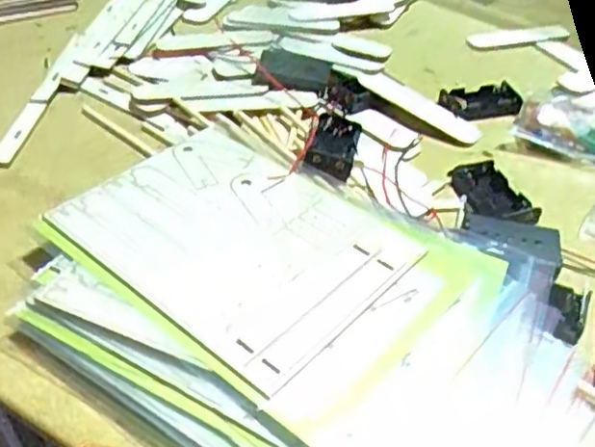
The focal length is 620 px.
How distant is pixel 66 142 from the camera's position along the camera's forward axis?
0.451 m

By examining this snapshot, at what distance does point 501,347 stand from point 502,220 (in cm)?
10.4

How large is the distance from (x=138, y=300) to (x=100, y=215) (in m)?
0.073

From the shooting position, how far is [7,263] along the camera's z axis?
362 mm

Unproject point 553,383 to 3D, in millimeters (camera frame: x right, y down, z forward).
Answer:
(125, 79, 305)

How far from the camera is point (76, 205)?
362 millimetres

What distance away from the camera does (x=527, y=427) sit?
28.5 centimetres

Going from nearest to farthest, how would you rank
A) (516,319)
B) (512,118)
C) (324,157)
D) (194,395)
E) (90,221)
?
(194,395)
(516,319)
(90,221)
(324,157)
(512,118)

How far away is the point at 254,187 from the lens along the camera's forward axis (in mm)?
384

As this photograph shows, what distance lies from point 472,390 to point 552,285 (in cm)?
9.5

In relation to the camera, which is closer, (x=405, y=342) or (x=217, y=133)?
(x=405, y=342)

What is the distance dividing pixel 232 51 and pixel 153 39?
7.6 centimetres

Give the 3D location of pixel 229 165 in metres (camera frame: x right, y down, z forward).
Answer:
(-0.044, -0.037, 0.399)

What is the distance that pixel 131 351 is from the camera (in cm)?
29.9

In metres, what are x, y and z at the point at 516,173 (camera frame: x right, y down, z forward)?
(0.152, -0.035, 0.434)

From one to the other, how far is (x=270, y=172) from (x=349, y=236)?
0.073 meters

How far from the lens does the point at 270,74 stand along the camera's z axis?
0.491 metres

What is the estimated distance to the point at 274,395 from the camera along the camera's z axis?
0.899 ft

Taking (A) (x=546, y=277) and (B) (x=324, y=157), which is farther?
(B) (x=324, y=157)

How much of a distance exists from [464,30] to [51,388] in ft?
1.597

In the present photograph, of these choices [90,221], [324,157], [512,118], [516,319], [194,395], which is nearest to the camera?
[194,395]

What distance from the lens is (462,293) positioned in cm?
32.8

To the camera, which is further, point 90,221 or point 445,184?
point 445,184
